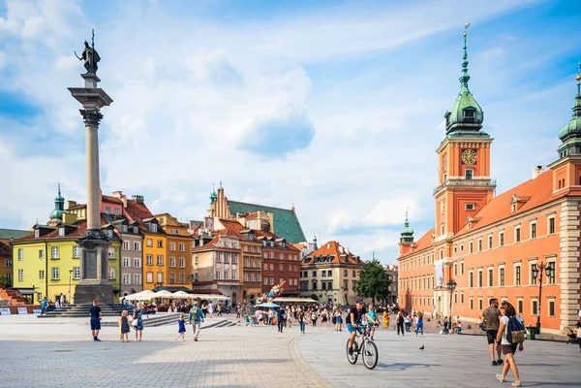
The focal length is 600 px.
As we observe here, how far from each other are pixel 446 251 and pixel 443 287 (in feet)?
14.3

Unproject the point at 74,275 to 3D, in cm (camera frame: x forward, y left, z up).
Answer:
(7044, 2543, -961)

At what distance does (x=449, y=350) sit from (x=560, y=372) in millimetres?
7425

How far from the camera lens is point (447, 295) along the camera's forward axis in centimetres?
7231

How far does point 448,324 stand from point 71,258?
151 feet

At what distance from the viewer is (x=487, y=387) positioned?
12.5m

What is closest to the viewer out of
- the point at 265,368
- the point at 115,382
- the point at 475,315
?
the point at 115,382

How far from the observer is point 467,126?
73.7 metres

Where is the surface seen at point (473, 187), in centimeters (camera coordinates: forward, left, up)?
(7206, -2194, 76)

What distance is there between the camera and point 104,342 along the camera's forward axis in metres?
23.9

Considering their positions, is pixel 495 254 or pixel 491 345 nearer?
pixel 491 345

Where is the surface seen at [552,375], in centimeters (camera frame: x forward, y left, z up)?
(1473, -643, -446)

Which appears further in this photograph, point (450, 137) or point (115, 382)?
point (450, 137)

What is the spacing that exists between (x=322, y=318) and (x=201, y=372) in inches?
1369

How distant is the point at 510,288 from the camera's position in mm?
49906

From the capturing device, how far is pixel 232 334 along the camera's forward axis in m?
32.7

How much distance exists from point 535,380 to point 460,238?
56514 mm

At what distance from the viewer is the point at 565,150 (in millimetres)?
42812

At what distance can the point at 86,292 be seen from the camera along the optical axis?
37.6 meters

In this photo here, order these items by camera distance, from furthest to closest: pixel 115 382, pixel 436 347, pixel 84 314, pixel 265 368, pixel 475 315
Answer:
pixel 475 315 > pixel 84 314 > pixel 436 347 > pixel 265 368 > pixel 115 382

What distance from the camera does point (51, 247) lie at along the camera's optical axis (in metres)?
72.5

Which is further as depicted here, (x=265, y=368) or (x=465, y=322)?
(x=465, y=322)

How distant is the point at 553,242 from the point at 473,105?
3553cm
